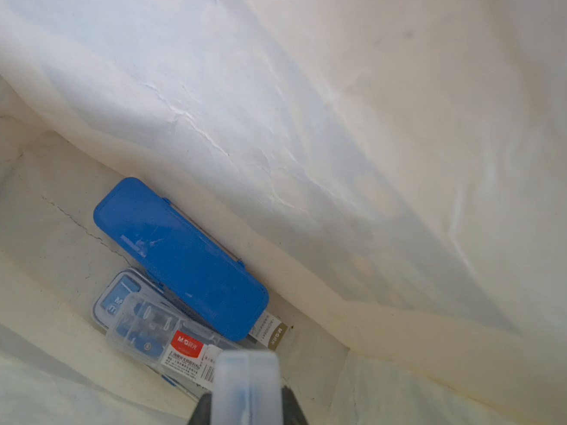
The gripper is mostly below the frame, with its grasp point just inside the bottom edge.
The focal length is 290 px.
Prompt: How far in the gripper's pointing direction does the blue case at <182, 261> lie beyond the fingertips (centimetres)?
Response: 14.0 centimetres

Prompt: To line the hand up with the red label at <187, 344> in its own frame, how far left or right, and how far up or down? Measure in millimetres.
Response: 46 millimetres left, then 77 millimetres down

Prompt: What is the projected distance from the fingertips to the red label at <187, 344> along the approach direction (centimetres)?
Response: 10.1 centimetres

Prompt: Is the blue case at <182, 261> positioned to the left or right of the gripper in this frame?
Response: Left

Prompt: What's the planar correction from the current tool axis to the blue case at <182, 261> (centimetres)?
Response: 5.3 centimetres left, then 3.1 centimetres down

